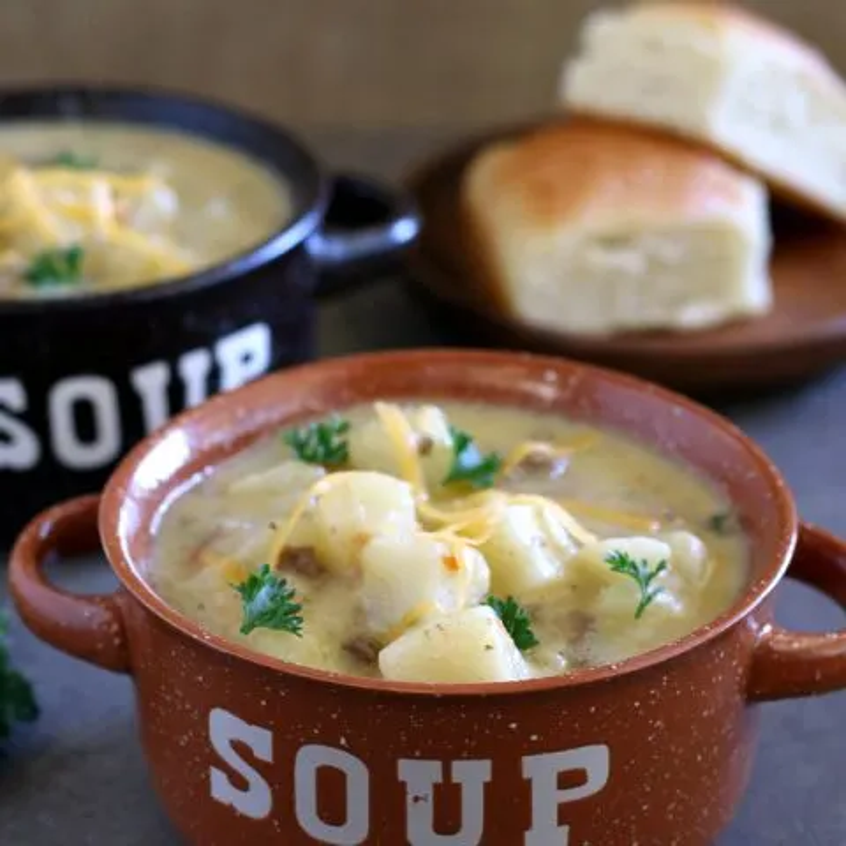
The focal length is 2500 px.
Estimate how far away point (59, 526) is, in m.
0.439
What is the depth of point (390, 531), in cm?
41.1
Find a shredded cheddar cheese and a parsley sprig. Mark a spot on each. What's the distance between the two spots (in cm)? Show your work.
Shredded cheddar cheese: at (612, 515), depth ≈ 44.0 cm
Parsley sprig: at (268, 603), depth ≈ 39.8 cm
Difference in the image plane ≈ 5.9 cm
Depth difference = 44.0 − 39.8 = 4.2 cm
Straight-line distance = √(difference in the image plane² + depth difference²) = √(5.9² + 4.2²) = 7.2 cm
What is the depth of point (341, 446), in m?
0.446
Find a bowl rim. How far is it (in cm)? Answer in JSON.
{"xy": [443, 691], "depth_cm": 37.4}
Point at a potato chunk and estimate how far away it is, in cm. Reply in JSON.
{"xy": [455, 651], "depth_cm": 38.5}
